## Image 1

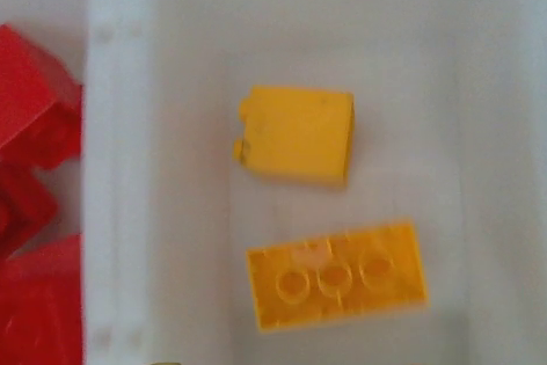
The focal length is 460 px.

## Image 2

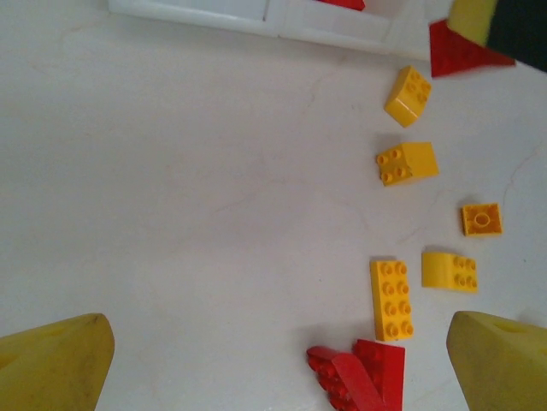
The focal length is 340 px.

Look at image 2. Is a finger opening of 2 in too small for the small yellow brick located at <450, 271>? no
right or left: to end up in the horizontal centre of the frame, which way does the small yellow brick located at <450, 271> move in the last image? left
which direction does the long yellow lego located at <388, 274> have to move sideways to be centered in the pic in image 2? left
